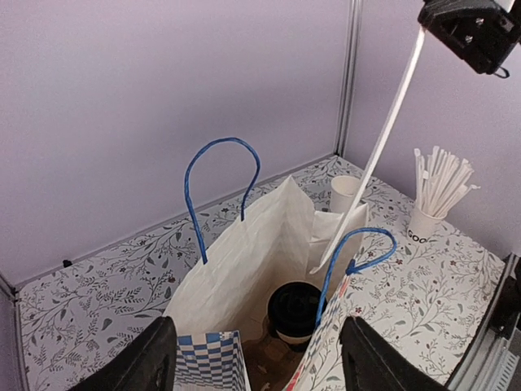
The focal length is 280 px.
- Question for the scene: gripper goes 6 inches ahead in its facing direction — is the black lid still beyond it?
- Yes
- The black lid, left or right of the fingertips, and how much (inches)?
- Right: 2.0 inches
